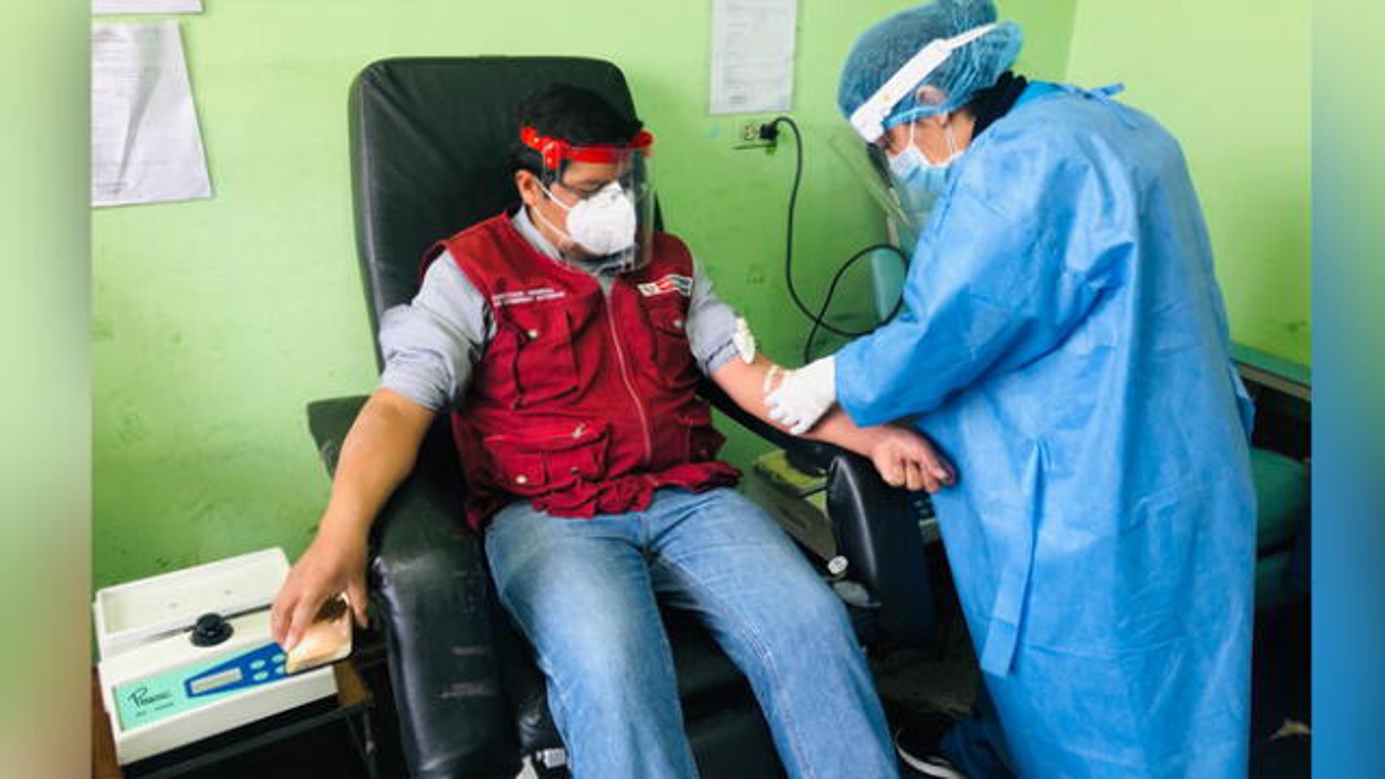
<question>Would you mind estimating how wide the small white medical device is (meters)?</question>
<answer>0.3</answer>
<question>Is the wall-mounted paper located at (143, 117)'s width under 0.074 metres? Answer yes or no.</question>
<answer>No.</answer>
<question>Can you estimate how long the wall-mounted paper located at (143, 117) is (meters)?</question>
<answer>0.3</answer>
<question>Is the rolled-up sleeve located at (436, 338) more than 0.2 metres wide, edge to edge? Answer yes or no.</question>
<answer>No.</answer>
